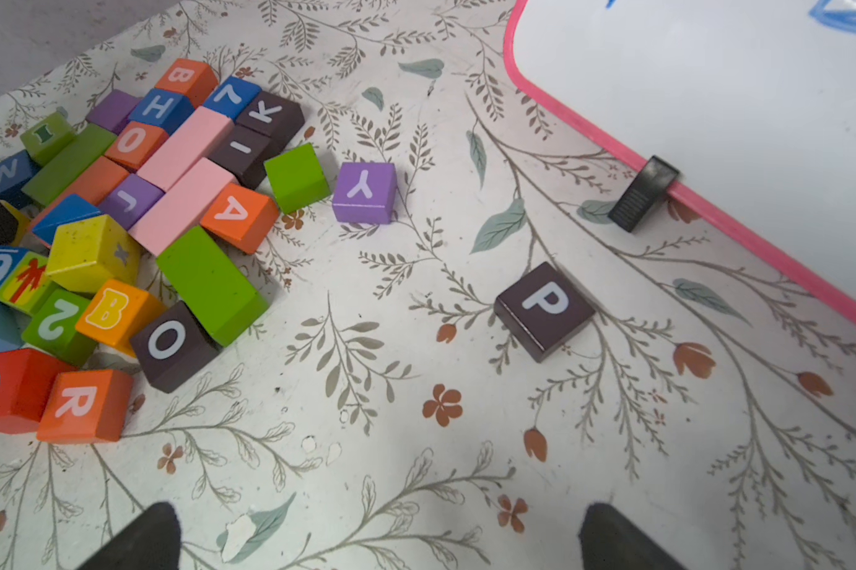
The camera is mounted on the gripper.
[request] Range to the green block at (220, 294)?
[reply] The camera sees the green block at (220, 294) at a depth of 20.6 centimetres.
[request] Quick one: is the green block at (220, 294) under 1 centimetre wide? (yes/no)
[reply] no
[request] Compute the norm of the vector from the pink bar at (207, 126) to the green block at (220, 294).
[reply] Taking depth into account, the pink bar at (207, 126) and the green block at (220, 294) are 11.8 centimetres apart.
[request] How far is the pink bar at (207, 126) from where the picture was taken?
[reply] The pink bar at (207, 126) appears at a camera distance of 26.3 centimetres.
